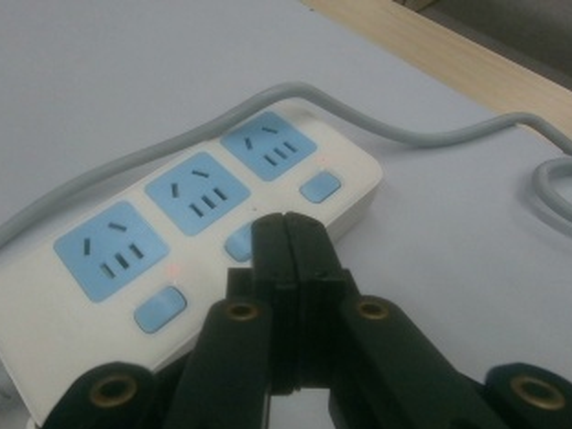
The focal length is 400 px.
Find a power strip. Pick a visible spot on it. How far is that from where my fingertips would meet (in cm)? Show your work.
Where the fingertips would meet: pixel (280, 243), depth ≈ 11.2 cm
Power strip: pixel (204, 195), depth ≈ 16.9 cm
Forward = object depth - fingertip depth = 16.9 - 11.2 = 5.7 cm
Right of the fingertips ≈ -2.8 cm
Down from the fingertips ≈ -1.7 cm
Straight-line distance = √(forward² + right² + down²) = √(5.7² + (-2.8)² + (-1.7)²) = 6.6 cm
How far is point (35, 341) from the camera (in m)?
0.134
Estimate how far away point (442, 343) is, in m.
0.167
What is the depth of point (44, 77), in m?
0.252
